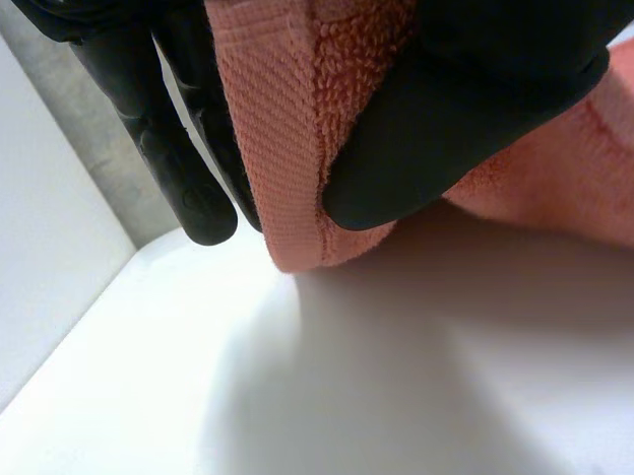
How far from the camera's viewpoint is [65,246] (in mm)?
467

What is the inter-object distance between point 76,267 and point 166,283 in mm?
145

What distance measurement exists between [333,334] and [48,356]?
0.310m

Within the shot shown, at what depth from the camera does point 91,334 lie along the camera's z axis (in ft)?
1.196

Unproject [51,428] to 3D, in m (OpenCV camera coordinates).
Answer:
(-0.165, 0.119, 0.244)

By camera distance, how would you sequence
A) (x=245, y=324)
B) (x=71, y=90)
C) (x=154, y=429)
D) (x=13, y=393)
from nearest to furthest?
(x=154, y=429) → (x=245, y=324) → (x=13, y=393) → (x=71, y=90)

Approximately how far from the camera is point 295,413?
0.167 m

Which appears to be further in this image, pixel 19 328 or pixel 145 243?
pixel 145 243

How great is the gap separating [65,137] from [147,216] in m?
0.159

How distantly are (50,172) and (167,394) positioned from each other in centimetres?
41.5

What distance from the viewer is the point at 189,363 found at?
241 mm

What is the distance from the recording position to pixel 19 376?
331 mm

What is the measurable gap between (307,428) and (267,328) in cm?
9.0

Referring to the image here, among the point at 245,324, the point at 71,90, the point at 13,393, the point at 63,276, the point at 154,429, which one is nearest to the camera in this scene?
the point at 154,429

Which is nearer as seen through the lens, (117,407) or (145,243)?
(117,407)

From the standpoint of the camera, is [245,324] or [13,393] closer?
[245,324]

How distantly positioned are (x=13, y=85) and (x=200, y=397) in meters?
0.528

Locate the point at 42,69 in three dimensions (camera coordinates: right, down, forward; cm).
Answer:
(-38.3, -23.5, 55.1)

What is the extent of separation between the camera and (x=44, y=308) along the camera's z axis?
1.285 ft

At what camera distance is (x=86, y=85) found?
563 millimetres

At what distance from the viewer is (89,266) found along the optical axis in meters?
0.493

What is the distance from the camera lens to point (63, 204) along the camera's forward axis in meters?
0.499

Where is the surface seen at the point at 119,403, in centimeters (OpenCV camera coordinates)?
(-11.8, 9.9, 23.5)
